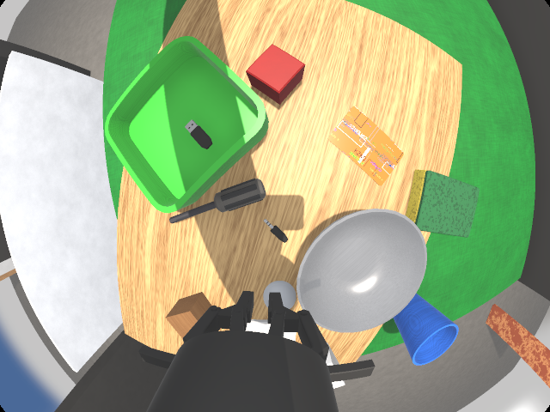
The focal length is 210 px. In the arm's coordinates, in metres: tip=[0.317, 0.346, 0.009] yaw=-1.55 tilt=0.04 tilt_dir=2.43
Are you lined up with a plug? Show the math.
Plug: at (277, 232)
Spot straight below the gripper: (270, 247)
Offset right in the picture ≈ 0.008 m
Offset up in the picture ≈ 0.022 m
Picture right, in the arm's axes = (cos(yaw), sin(yaw)) = (cos(-1.55), sin(-1.55)) = (0.021, -1.000)
Picture up, in the arm's axes = (-sin(yaw), cos(yaw)) = (1.000, 0.021)
Move = offset right · picture right + offset up · picture up = 0.008 · (0.021, -1.000) + 0.022 · (1.000, 0.021) = (0.022, -0.008) m
Target = tip + move = (0.317, 0.346) + (0.022, -0.008) = (0.339, 0.338) m
Length of the move = √(0.022² + (-0.008)²) = 0.023 m
Lined up (within 0.02 m)? 0.023 ≥ 0.02, so no
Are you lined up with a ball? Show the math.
Ball: at (284, 291)
Spot straight below the gripper: (270, 247)
Offset right in the picture ≈ 0.019 m
Offset up in the picture ≈ -0.041 m
Picture right, in the arm's axes = (cos(yaw), sin(yaw)) = (cos(-1.55), sin(-1.55)) = (0.021, -1.000)
Picture up, in the arm's axes = (-sin(yaw), cos(yaw)) = (1.000, 0.021)
Move = offset right · picture right + offset up · picture up = 0.019 · (0.021, -1.000) + (-0.041) · (1.000, 0.021) = (-0.041, -0.020) m
Target = tip + move = (0.317, 0.346) + (-0.041, -0.020) = (0.276, 0.326) m
Length of the move = √((-0.041)² + (-0.020)²) = 0.046 m
Lined up (within 0.02 m)? 0.046 ≥ 0.02, so no
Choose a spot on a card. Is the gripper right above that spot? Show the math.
Card: at (366, 145)
Spot straight below the gripper: (270, 247)
Offset right in the picture ≈ 0.109 m
Offset up in the picture ≈ 0.125 m
Picture right, in the arm's axes = (cos(yaw), sin(yaw)) = (cos(-1.55), sin(-1.55)) = (0.021, -1.000)
Picture up, in the arm's axes = (-sin(yaw), cos(yaw)) = (1.000, 0.021)
Move = offset right · picture right + offset up · picture up = 0.109 · (0.021, -1.000) + 0.125 · (1.000, 0.021) = (0.127, -0.106) m
Target = tip + move = (0.317, 0.346) + (0.127, -0.106) = (0.444, 0.240) m
Length of the move = √(0.127² + (-0.106)²) = 0.165 m
Lined up (within 0.02 m)? 0.165 ≥ 0.02, so no
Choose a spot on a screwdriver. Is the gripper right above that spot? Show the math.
Screwdriver: at (229, 199)
Spot straight below the gripper: (270, 247)
Offset right in the picture ≈ -0.042 m
Offset up in the picture ≈ 0.060 m
Picture right, in the arm's axes = (cos(yaw), sin(yaw)) = (cos(-1.55), sin(-1.55)) = (0.021, -1.000)
Picture up, in the arm's axes = (-sin(yaw), cos(yaw)) = (1.000, 0.021)
Move = offset right · picture right + offset up · picture up = -0.042 · (0.021, -1.000) + 0.060 · (1.000, 0.021) = (0.059, 0.043) m
Target = tip + move = (0.317, 0.346) + (0.059, 0.043) = (0.376, 0.389) m
Length of the move = √(0.059² + 0.043²) = 0.073 m
Lined up (within 0.02 m)? 0.073 ≥ 0.02, so no
